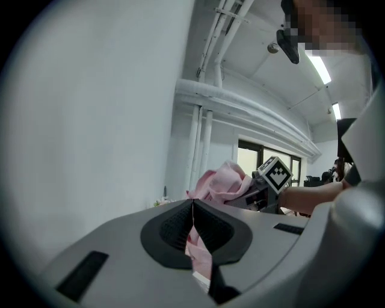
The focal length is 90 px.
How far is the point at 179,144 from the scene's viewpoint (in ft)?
4.451

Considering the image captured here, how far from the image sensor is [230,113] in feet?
4.010

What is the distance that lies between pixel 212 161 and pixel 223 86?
4.830 ft

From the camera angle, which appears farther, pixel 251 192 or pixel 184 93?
pixel 184 93

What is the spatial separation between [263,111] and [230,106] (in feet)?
1.607

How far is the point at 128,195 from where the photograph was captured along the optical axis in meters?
0.283

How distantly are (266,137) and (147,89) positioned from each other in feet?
7.534

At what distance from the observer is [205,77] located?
1369 millimetres

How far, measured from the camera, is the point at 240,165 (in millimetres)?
1886

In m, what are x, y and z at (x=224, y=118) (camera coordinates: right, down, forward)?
(0.572, -0.674, 1.530)

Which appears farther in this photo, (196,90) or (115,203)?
(196,90)

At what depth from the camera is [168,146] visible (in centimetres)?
126.9

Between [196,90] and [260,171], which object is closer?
[260,171]

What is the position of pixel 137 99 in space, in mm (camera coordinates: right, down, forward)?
(-199, -200, 266)

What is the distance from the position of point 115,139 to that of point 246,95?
226.3 cm

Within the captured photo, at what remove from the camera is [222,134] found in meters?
1.510

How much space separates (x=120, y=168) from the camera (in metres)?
0.239
